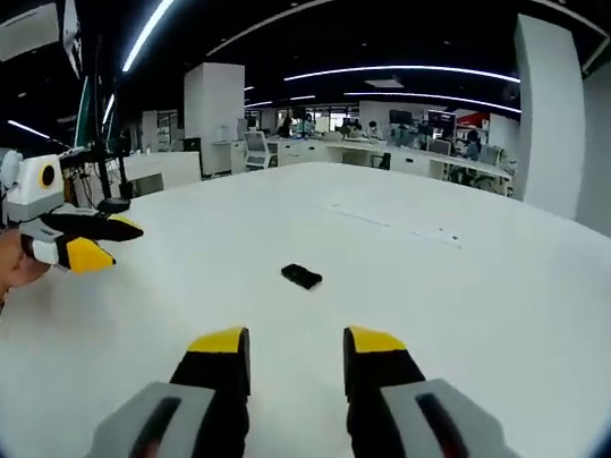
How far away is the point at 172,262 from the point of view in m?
0.263

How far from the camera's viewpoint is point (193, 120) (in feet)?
13.755

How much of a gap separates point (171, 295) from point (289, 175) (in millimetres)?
605

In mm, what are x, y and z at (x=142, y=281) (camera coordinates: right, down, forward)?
(-185, 61, 219)

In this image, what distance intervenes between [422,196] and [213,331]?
55.0cm

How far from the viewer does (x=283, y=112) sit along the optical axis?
5212 mm

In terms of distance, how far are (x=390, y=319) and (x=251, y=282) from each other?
0.140 meters

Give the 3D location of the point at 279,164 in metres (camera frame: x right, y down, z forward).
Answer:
(-0.337, -0.834, 3.004)

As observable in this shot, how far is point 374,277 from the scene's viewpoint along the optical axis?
0.244 meters

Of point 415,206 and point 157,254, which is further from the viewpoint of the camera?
point 415,206

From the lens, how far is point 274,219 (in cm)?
39.8

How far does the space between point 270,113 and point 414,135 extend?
11.157 feet

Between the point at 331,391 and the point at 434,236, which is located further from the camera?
the point at 434,236

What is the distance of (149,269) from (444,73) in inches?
222.89

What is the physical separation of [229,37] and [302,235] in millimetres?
4372

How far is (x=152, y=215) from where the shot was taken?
1.356 feet

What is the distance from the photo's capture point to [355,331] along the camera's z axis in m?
0.098

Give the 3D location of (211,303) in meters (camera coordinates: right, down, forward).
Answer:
(-0.087, 0.070, 0.202)

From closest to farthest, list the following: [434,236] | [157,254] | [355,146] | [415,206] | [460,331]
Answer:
[460,331] < [157,254] < [434,236] < [415,206] < [355,146]

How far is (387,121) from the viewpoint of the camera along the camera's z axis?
4709 mm

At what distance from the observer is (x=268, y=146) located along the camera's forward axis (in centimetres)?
317.4

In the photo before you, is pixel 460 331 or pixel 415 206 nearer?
pixel 460 331

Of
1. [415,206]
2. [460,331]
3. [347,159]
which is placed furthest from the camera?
[347,159]
